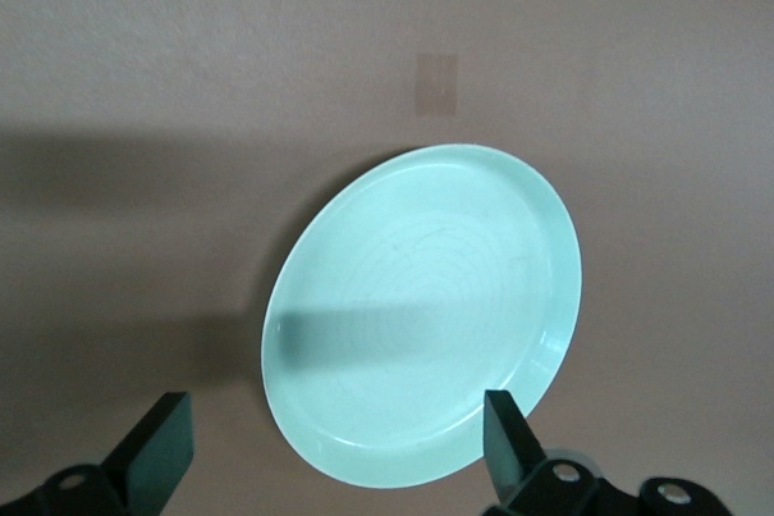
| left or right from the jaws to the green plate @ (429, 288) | right |
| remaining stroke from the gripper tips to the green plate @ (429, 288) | 0.100 meters |
